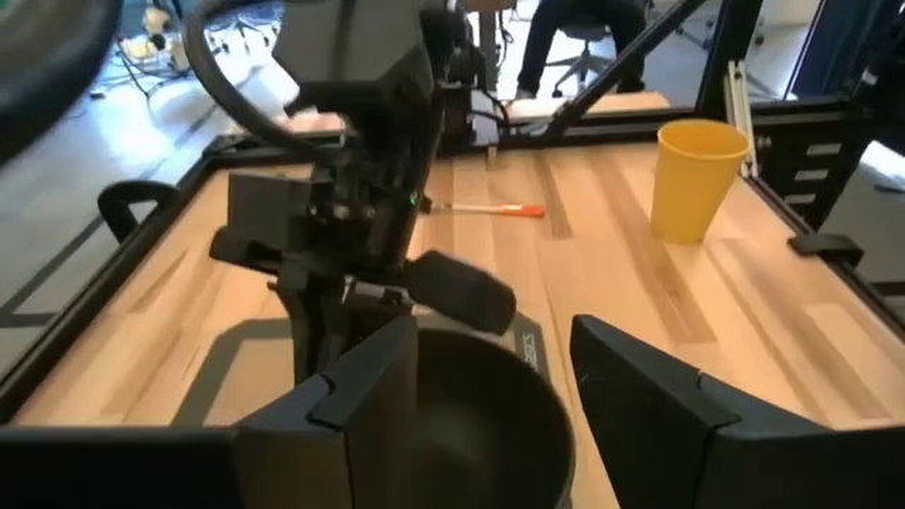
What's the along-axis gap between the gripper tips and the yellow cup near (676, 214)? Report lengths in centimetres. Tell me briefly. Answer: 35.1 centimetres more.
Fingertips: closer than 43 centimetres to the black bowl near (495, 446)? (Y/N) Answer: Y.
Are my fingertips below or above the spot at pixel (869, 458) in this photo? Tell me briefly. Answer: The fingertips appear above the spot at pixel (869, 458) in the photo.
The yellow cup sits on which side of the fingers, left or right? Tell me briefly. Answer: Right, I think.
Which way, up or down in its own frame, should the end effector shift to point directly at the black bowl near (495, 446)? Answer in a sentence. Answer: It's down in the gripper's frame.
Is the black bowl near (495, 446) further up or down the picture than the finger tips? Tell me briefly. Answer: In the picture, the black bowl near (495, 446) appears further down.
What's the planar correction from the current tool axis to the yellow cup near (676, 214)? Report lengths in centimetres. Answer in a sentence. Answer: Go 21.1 centimetres right and 5.9 centimetres down.
